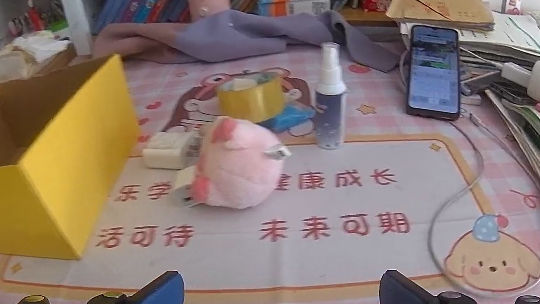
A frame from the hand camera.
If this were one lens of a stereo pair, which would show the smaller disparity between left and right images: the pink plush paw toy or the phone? the phone
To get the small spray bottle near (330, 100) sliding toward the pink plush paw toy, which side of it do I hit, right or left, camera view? right
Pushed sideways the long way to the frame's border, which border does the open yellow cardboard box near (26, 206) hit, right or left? right
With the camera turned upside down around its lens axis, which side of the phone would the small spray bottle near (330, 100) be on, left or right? right
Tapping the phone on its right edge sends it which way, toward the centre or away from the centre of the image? toward the centre
